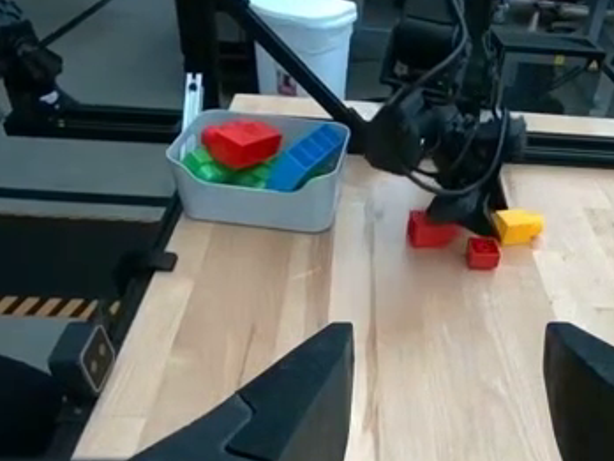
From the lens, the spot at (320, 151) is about 66.1 centimetres away.
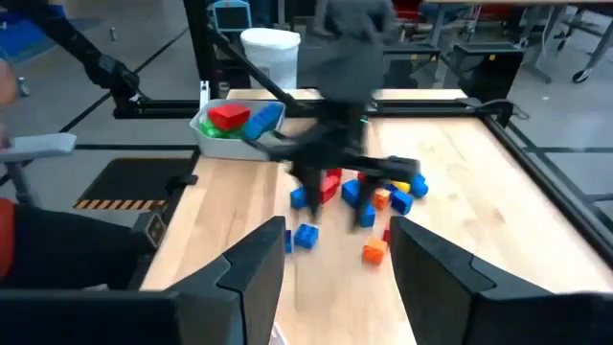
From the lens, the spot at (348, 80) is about 29.4 centimetres away.
